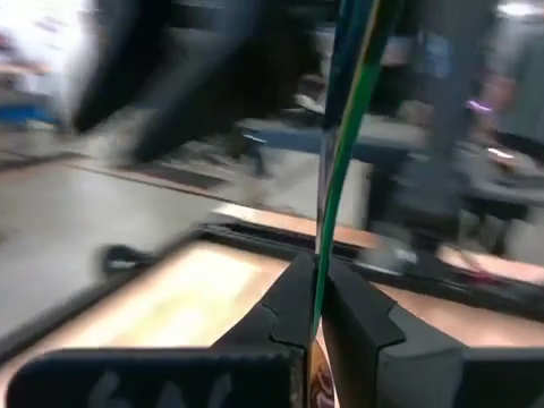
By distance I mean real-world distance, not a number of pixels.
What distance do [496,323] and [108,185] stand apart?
3593 millimetres

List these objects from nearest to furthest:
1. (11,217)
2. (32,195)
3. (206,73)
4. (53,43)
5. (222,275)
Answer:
(206,73), (222,275), (11,217), (32,195), (53,43)

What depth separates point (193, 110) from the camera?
5.32 inches

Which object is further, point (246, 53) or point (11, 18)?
point (11, 18)

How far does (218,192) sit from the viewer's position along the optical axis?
348.7cm

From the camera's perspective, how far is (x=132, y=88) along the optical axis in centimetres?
16.7

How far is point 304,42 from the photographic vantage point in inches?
5.57

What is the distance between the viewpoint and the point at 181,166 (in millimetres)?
4233

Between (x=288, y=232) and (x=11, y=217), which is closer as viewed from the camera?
(x=288, y=232)

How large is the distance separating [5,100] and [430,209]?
14.989 feet

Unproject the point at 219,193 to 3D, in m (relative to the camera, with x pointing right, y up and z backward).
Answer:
(-0.491, 0.100, -3.454)

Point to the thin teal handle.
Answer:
[347, 135]

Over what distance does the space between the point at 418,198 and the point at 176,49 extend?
1.250ft

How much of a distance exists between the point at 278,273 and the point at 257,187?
10.346ft

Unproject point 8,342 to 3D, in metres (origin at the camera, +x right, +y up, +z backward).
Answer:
(-0.263, -0.139, -0.369)

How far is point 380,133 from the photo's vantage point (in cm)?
90.2

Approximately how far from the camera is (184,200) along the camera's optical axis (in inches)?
128.60

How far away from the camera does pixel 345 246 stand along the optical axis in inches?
23.56
